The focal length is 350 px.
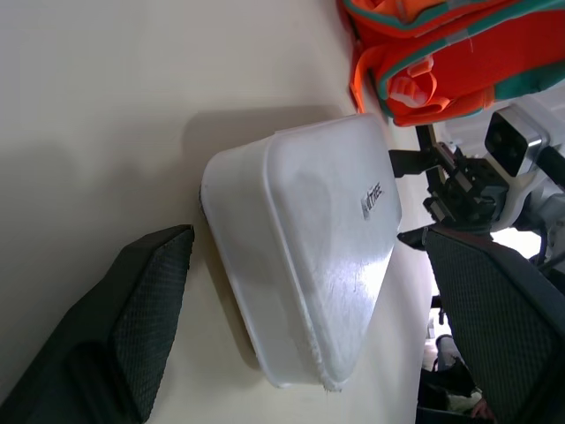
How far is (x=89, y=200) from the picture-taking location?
0.266 feet

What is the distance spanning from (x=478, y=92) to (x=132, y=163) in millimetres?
380

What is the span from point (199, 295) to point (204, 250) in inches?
0.52

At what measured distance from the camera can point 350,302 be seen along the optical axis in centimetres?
11.4

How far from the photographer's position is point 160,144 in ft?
0.33

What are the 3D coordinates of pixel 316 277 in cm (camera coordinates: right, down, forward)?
(0.9, 1.8, 9.5)

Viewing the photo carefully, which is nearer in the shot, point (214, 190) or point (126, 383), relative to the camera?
point (126, 383)

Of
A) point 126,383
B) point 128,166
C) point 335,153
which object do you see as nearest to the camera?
point 126,383

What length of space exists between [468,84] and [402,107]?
7.0 centimetres

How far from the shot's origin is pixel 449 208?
0.907 feet

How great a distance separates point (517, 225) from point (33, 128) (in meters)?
0.34

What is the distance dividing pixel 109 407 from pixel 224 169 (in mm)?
60

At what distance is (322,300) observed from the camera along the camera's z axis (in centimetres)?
9.6

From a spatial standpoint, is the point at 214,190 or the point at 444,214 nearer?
the point at 214,190

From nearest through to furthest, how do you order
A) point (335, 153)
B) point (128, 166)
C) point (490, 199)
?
point (128, 166) < point (335, 153) < point (490, 199)

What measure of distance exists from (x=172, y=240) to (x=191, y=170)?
35 mm

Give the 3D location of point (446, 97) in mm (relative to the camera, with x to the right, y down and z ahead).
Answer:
(168, -119, 354)

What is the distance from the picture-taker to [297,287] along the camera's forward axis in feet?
0.30

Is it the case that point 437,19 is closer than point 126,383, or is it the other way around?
point 126,383

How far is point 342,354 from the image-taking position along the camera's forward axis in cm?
10.1

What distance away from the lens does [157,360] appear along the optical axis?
0.242 feet

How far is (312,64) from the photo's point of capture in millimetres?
217

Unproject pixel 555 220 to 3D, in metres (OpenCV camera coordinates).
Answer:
(0.225, 0.006, 0.282)
